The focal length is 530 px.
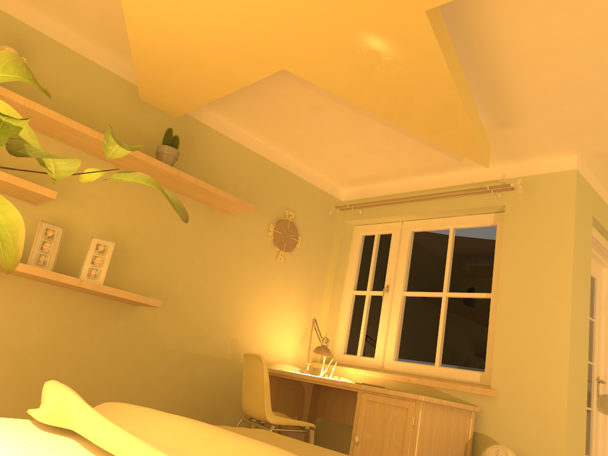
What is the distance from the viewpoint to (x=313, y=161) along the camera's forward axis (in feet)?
14.2

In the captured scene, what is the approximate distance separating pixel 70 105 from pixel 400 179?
8.32 ft

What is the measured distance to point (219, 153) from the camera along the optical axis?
3.87 meters

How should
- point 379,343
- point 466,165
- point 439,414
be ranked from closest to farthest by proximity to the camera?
point 439,414, point 466,165, point 379,343

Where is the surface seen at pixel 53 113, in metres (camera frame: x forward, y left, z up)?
(2.75, 1.31, 0.60)

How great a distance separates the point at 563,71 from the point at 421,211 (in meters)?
1.69

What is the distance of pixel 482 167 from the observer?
388cm

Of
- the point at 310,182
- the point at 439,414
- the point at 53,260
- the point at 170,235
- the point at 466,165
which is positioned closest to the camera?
the point at 53,260

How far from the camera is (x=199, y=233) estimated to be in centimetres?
370

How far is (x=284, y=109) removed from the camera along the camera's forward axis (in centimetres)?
358

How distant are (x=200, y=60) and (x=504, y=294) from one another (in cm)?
240

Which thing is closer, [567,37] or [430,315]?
[567,37]

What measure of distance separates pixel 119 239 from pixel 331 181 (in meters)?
2.05

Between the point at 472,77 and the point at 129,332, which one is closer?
the point at 472,77

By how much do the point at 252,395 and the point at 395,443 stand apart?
2.96 ft

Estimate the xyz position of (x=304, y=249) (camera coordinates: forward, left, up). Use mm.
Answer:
(4434, -8, -178)

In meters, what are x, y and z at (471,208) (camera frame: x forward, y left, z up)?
(3.87, -1.23, 0.15)

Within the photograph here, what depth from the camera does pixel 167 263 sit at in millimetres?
3504

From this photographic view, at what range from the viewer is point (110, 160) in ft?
10.5

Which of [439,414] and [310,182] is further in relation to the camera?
[310,182]

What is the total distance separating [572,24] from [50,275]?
2763 millimetres

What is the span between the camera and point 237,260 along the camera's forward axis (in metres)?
3.92

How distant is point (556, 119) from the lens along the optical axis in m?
3.10
